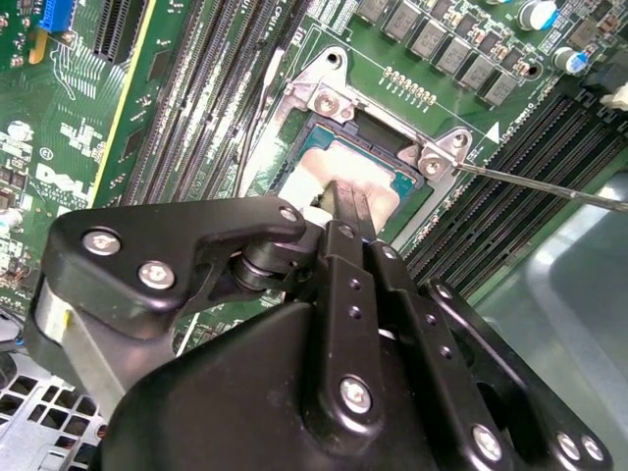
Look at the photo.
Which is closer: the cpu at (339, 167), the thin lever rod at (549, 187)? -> The thin lever rod
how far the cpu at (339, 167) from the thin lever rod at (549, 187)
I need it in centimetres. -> About 7.0 centimetres
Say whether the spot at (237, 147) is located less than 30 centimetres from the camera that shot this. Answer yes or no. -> Yes
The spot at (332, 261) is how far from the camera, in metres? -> About 0.097 metres
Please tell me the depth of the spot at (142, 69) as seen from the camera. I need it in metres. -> About 0.112 metres
